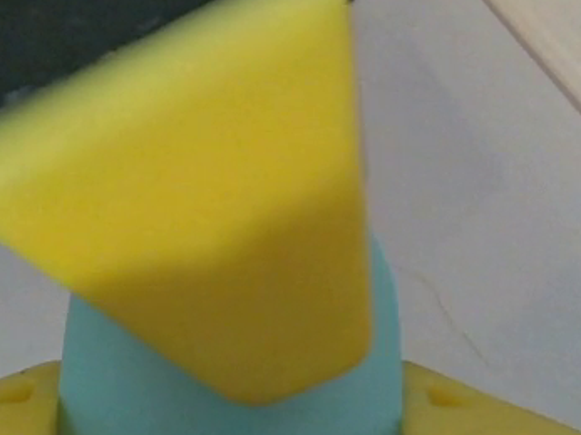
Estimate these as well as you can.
**Give me the depth of pixel 441,7. Use mm.**
741 millimetres

**Now determine: pixel 158,40 or pixel 556,340, which is farther from the camera?**
pixel 556,340

**Can you tell how far pixel 293,405 is from the camera in mm?**
74 millimetres

**how far between pixel 556,340 and pixel 441,7
Use mm.**
412 millimetres

**What's the distance from my viewpoint to pixel 454,106 in mm?**
624 millimetres

**In terms of depth, which comes first from the camera: pixel 205,407 or pixel 444,0?**
pixel 205,407

